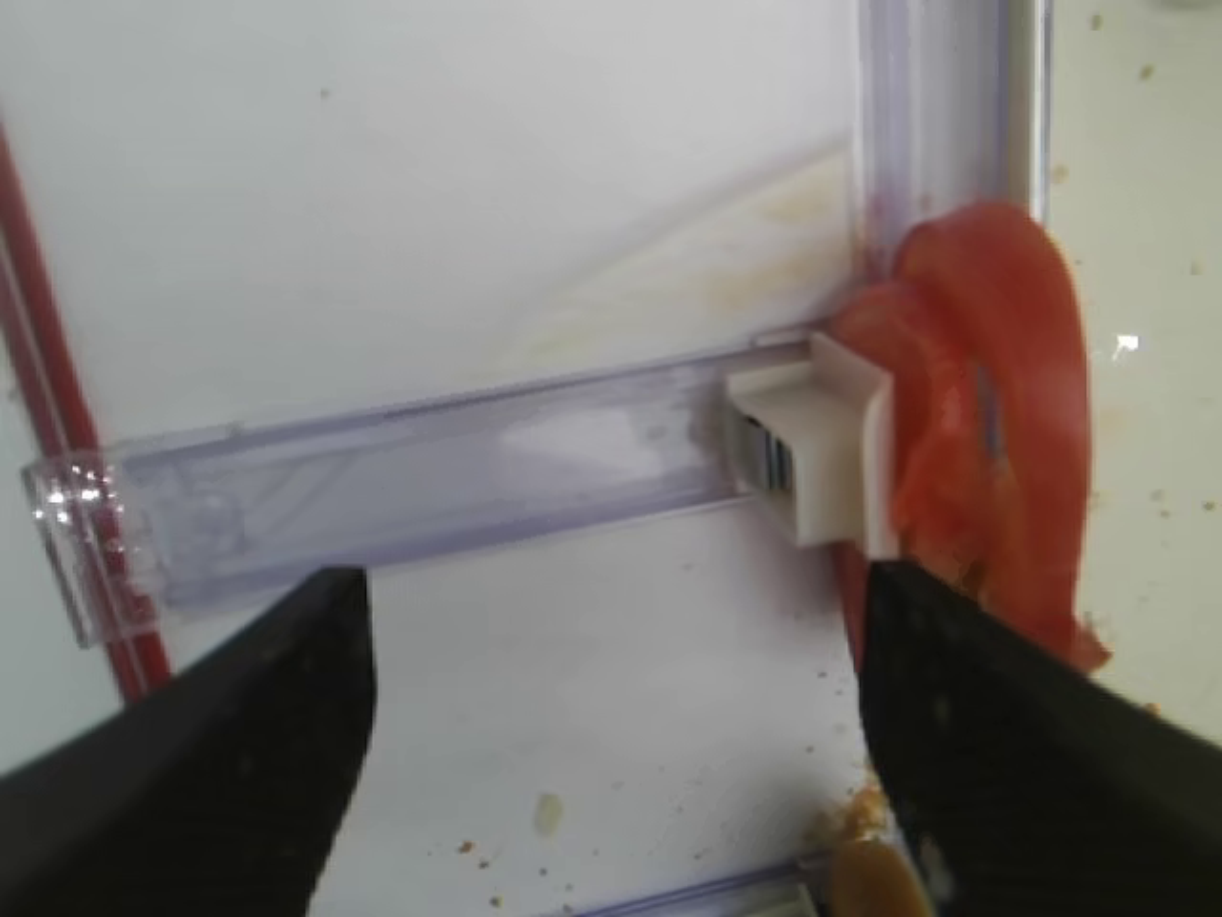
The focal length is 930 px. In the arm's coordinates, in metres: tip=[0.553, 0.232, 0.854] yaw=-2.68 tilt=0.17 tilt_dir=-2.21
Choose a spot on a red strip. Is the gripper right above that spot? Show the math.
Red strip: pixel (31, 329)
Going straight down, the gripper lands at: (556, 439)
Gap right in the image ≈ -0.096 m
Gap up in the image ≈ 0.027 m
Image right, in the arm's axes = (cos(yaw), sin(yaw)) = (cos(-2.68), sin(-2.68)) = (-0.895, -0.445)
Image up, in the arm's axes = (-sin(yaw), cos(yaw)) = (0.445, -0.895)
Move = gap right × image right + gap up × image up = -0.096 × (-0.895, -0.445) + 0.027 × (0.445, -0.895) = (0.098, 0.019) m
Goal = tip + move = (0.553, 0.232) + (0.098, 0.019) = (0.651, 0.251) m
Distance to move = √(0.098² + 0.019²) = 0.100 m
Lined up (within 0.02 m)? 0.100 ≥ 0.02, so no
